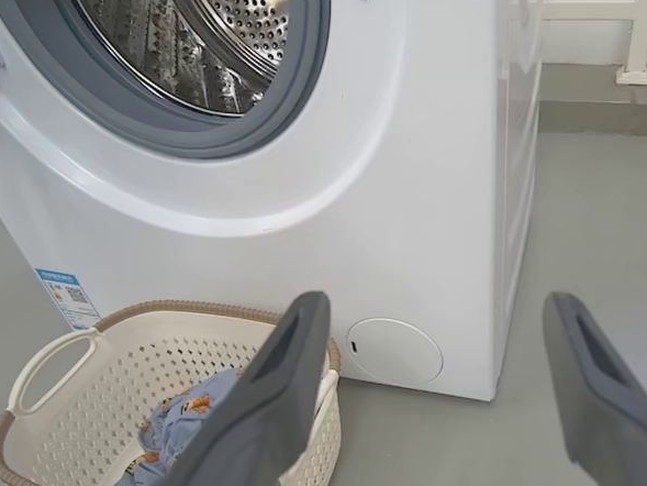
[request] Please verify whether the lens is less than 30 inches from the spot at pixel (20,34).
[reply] yes
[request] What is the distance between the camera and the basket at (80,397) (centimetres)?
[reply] Somewhere near 58.6 centimetres.
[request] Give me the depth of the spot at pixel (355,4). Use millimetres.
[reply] The spot at pixel (355,4) sits about 377 millimetres away.
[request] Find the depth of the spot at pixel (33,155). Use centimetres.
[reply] Maybe 58.9 centimetres.
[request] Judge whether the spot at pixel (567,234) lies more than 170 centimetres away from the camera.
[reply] no
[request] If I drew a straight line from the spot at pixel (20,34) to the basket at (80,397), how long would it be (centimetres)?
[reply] Straight line: 34.5 centimetres.
